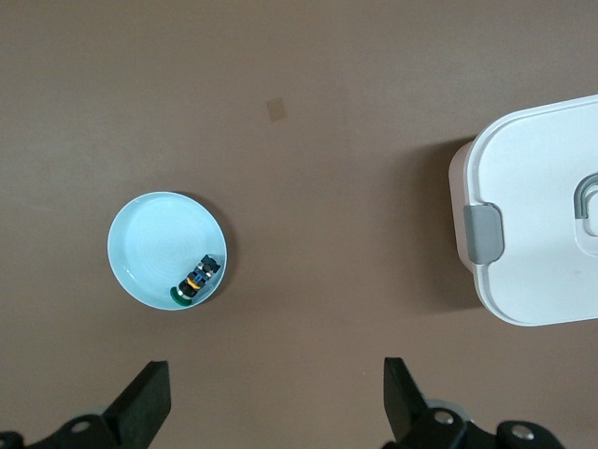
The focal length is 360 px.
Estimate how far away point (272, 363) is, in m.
0.595
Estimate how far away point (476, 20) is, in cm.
49.1
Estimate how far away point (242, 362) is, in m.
0.598
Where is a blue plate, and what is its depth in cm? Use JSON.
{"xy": [163, 233], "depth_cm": 56.5}
